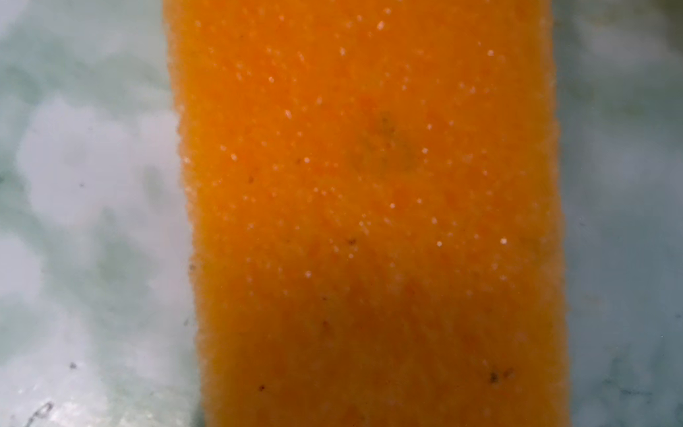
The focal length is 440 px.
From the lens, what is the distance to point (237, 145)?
0.08 m

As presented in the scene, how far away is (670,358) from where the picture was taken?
0.10 meters

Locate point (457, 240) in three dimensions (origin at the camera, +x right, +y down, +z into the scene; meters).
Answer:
(0.020, 0.004, 0.076)

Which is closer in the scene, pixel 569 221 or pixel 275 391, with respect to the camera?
pixel 275 391

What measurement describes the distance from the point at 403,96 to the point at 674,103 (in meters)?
0.07

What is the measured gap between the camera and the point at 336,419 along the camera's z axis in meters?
0.08

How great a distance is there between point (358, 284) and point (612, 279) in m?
0.07

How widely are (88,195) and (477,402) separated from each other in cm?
9.2

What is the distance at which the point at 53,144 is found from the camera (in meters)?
0.10

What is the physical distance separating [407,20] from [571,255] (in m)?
0.06

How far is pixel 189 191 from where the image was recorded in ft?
0.25

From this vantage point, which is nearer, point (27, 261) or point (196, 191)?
point (196, 191)

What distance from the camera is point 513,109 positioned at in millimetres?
80

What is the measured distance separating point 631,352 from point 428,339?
6.1cm

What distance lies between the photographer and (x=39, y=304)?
0.10 m

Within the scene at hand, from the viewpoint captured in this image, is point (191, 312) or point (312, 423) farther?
point (191, 312)

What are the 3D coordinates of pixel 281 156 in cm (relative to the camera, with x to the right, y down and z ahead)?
(-1.0, -0.9, 7.7)

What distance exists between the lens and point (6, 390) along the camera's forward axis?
10.3 cm

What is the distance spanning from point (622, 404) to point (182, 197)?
0.11 m

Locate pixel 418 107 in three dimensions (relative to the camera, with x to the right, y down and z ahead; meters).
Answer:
(0.014, -0.018, 0.081)

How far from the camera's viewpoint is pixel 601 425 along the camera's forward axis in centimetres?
10.3
